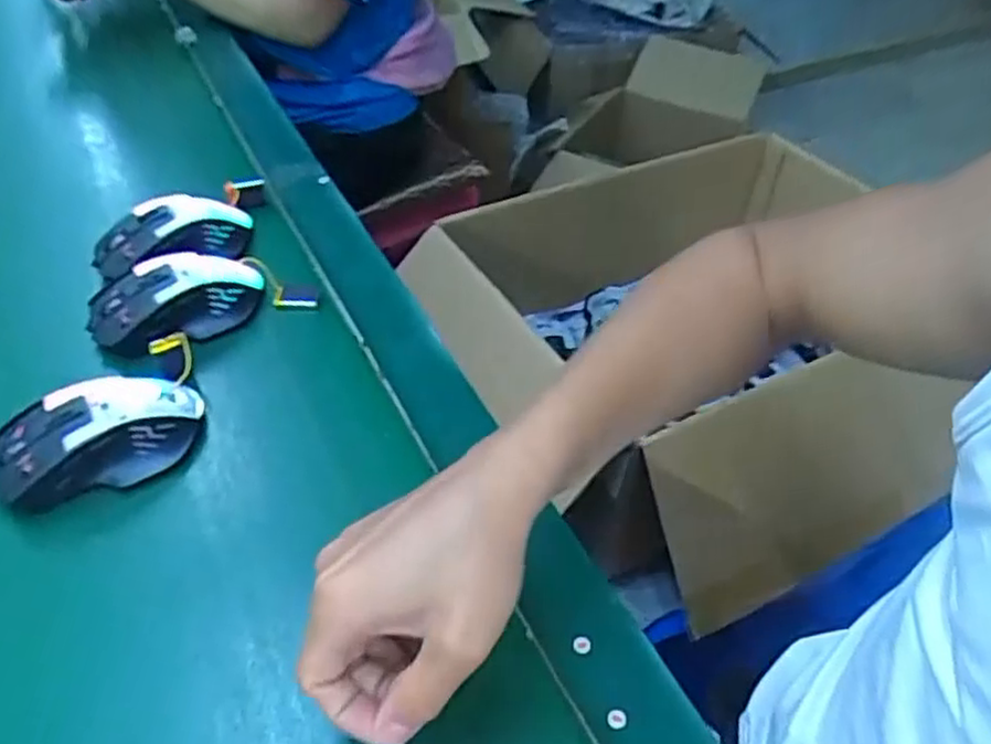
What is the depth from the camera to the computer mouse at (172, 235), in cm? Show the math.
Edges: (94, 249), (254, 222)
Actual span parallel to the image plane ~ 12.5 cm
Apparent span = sqrt((254 - 94)**2 + (249 - 222)**2) = 162 px
Focal length ~ 770 px
Depth = focal length * actual span / apparent span = 770 * 12.5 / 162 = 59.4 cm
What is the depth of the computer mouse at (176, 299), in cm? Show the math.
Edges: (86, 324), (265, 282)
Actual span parallel to the image plane ~ 12.9 cm
Apparent span = sqrt((265 - 86)**2 + (324 - 282)**2) = 184 px
Depth = focal length * actual span / apparent span = 770 * 12.9 / 184 = 54.0 cm
